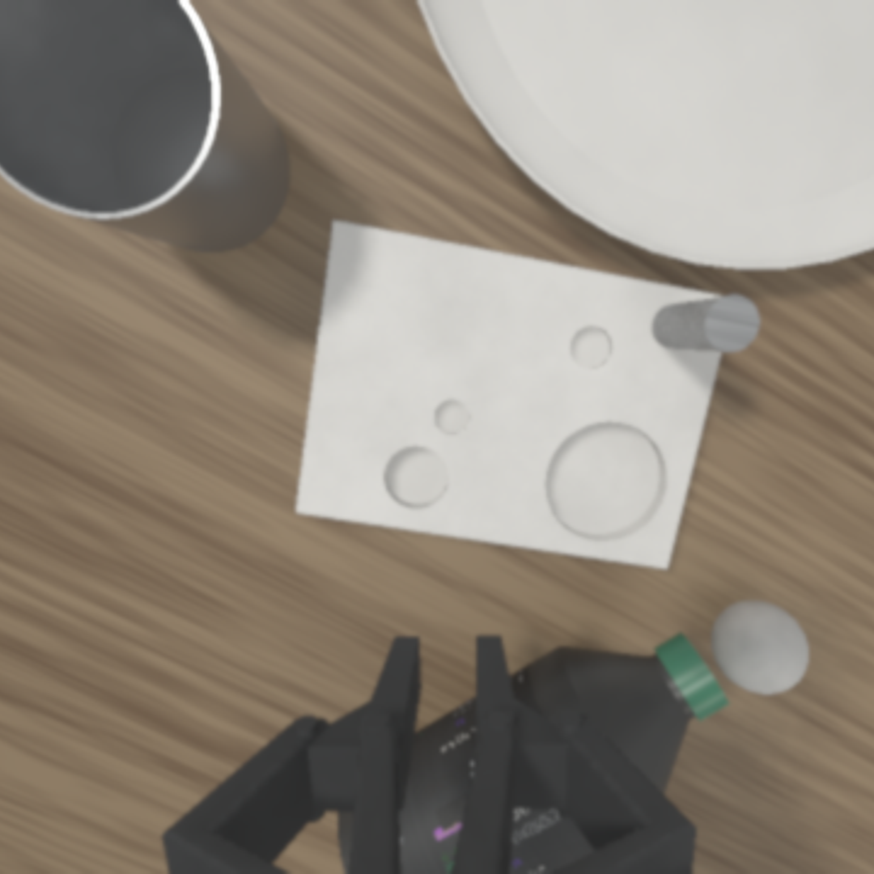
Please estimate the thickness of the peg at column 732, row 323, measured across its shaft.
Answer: 1.7 centimetres
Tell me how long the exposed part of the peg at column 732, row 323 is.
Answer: 4.6 centimetres
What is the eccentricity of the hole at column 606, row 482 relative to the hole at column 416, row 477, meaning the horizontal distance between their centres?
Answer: 7.6 centimetres
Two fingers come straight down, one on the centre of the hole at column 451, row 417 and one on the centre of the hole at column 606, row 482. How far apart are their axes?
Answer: 6.8 centimetres
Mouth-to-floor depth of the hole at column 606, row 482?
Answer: 0.8 centimetres
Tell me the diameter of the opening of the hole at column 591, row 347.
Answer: 1.7 centimetres
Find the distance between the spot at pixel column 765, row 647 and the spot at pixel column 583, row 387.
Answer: 12.5 centimetres
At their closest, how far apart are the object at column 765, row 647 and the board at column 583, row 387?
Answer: 3.2 centimetres
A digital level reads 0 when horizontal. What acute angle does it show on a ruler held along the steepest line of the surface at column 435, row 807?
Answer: 48°
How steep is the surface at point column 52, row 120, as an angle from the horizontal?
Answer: 89°
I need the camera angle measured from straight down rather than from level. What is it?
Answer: 10°
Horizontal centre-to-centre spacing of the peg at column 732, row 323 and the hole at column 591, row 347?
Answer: 3.3 centimetres
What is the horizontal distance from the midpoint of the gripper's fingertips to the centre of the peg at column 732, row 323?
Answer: 12.7 centimetres
